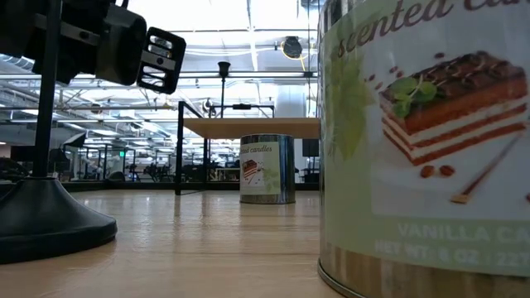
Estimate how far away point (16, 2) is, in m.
0.14
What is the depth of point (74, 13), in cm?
21.3
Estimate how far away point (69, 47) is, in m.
0.22
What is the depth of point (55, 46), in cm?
21.2
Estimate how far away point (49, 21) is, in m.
0.20
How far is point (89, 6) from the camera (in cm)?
22.5
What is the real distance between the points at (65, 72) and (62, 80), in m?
0.01
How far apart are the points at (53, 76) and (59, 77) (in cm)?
0.5
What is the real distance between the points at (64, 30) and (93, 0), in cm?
4.3
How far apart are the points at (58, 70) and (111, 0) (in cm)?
12.2
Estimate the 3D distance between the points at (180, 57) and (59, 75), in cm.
16.4
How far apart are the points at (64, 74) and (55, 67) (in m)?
0.01
